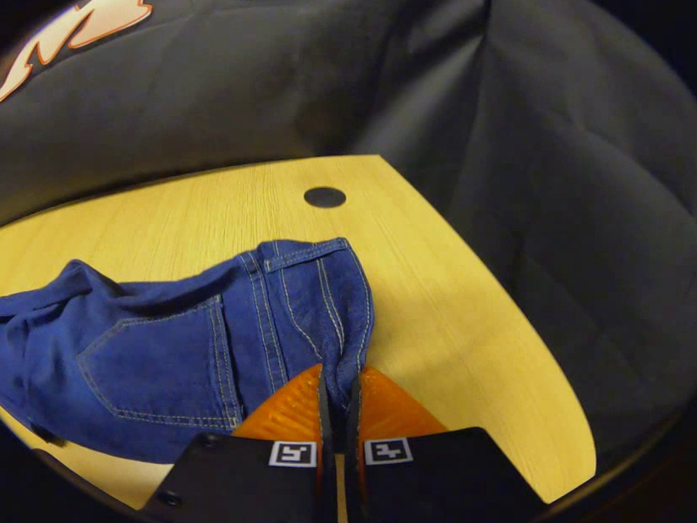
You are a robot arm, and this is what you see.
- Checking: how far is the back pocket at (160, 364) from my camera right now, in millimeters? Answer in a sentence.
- In this image, the depth of the back pocket at (160, 364) is roughly 144 millimeters.
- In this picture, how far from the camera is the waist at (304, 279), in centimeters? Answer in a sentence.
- The camera sees the waist at (304, 279) at a depth of 20.3 centimeters.
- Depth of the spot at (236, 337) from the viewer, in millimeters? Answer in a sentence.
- The spot at (236, 337) has a depth from the camera of 169 millimeters.
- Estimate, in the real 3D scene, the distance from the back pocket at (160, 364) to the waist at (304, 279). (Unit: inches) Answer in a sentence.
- The distance of the back pocket at (160, 364) from the waist at (304, 279) is about 5.2 inches.
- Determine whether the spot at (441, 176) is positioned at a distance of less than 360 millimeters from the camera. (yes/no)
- no
